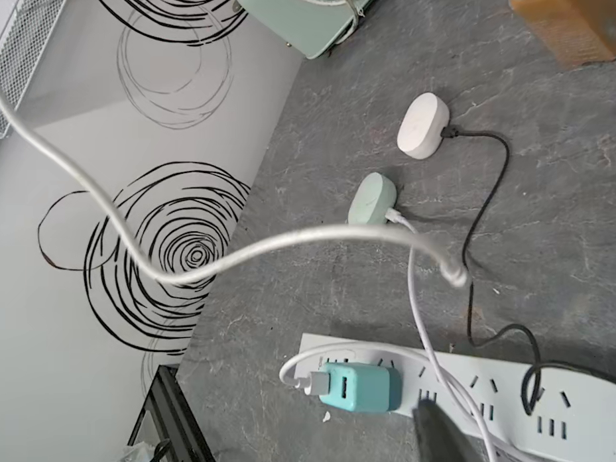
Along the camera's viewing axis, the surface at (341, 308) is 43.5 cm out.
From the lens, the surface at (420, 225) is about 40.5 cm away.
The distance from the camera to the surface at (185, 373) comes out to 59.6 cm.
distance from the surface at (185, 373) to the surface at (141, 337) is roughly 20.7 cm
